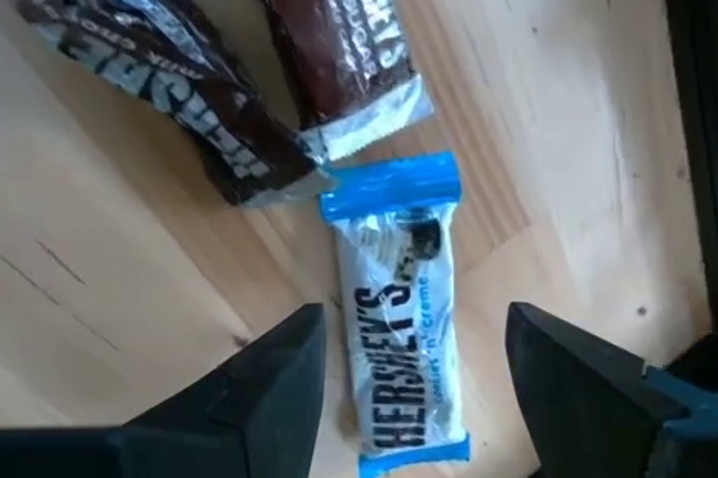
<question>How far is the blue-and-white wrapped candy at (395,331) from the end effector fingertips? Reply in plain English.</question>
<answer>roughly 0.015 meters</answer>
